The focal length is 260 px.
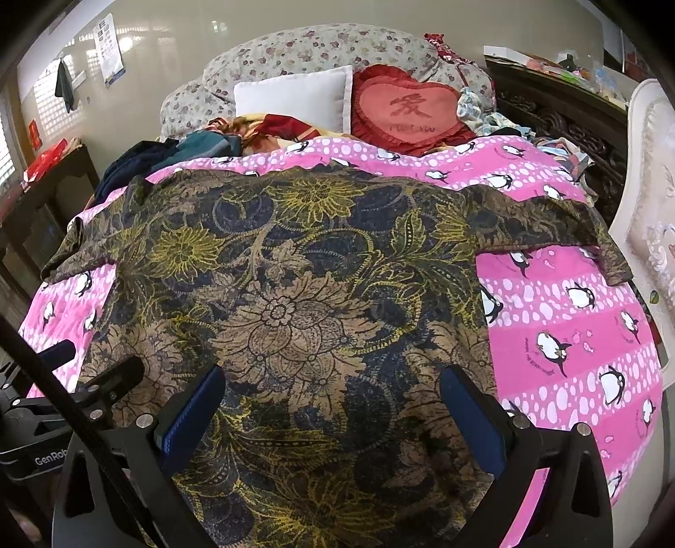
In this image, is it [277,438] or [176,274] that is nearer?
[277,438]

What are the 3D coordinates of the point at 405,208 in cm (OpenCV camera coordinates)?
(7.9, -9.0, 26.6)

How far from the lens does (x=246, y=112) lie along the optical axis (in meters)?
0.672

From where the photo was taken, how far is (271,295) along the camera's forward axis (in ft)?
0.797

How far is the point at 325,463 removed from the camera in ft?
0.485

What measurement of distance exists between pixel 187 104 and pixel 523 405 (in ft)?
4.037

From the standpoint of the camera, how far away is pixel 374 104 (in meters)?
0.651

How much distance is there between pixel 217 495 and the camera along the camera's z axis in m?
0.129

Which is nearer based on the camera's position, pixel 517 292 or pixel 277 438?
pixel 277 438

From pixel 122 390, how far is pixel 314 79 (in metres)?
0.894

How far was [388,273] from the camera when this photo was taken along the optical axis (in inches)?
9.33

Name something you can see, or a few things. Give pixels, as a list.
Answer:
- glossy beige wall (177, 55)

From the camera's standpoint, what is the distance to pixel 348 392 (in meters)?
0.184

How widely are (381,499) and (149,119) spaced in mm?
1735

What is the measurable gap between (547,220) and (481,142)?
24.8cm

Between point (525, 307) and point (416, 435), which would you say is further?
point (525, 307)

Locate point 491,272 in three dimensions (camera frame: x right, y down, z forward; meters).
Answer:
(0.178, -0.020, 0.252)

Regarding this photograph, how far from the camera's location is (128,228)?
28.5cm
